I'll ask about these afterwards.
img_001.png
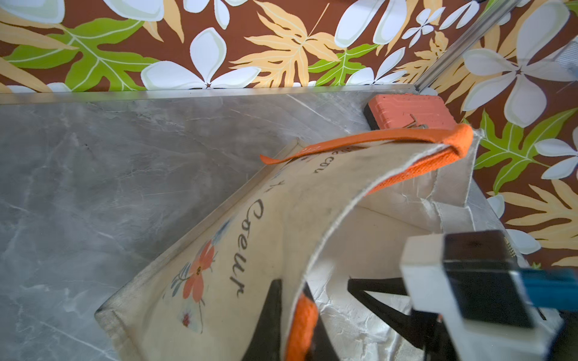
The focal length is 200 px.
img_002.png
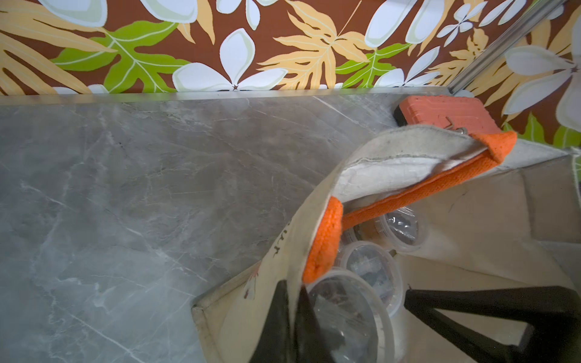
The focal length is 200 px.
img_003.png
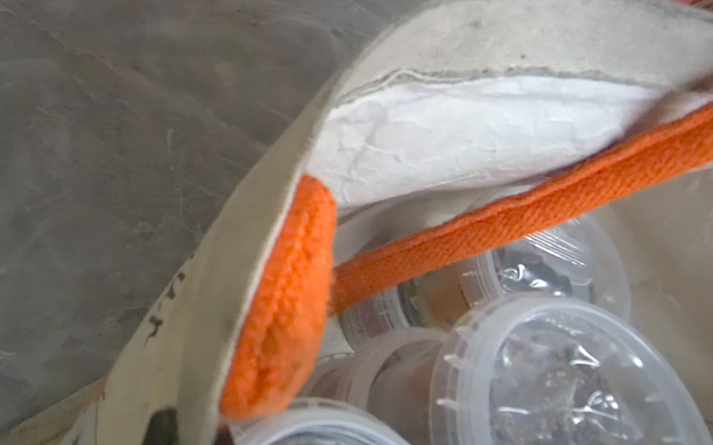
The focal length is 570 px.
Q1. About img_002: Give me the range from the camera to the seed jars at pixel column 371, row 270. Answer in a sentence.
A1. It's roughly 209 mm from the lens.

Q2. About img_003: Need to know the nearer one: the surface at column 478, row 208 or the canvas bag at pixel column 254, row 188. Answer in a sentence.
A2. It's the canvas bag at pixel column 254, row 188.

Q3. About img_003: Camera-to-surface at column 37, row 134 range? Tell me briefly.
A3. Maybe 298 mm.

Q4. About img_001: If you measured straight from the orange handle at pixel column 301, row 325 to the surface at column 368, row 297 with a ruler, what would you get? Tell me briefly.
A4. 177 mm or so.

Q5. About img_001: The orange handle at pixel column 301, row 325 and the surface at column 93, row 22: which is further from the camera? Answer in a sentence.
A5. I'd go with the surface at column 93, row 22.

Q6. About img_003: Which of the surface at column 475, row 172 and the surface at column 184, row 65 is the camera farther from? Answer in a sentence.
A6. That's the surface at column 184, row 65.

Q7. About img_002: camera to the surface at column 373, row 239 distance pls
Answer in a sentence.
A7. The camera is 246 mm from the surface at column 373, row 239.

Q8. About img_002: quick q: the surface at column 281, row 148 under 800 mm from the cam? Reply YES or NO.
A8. YES

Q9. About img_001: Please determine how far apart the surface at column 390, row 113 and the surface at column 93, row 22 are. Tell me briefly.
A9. Close to 563 mm.

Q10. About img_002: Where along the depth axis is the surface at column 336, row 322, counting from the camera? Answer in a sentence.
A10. The camera is 122 mm from the surface at column 336, row 322.

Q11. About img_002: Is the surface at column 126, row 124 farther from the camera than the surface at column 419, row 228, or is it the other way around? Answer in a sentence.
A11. The surface at column 126, row 124 lies farther out.

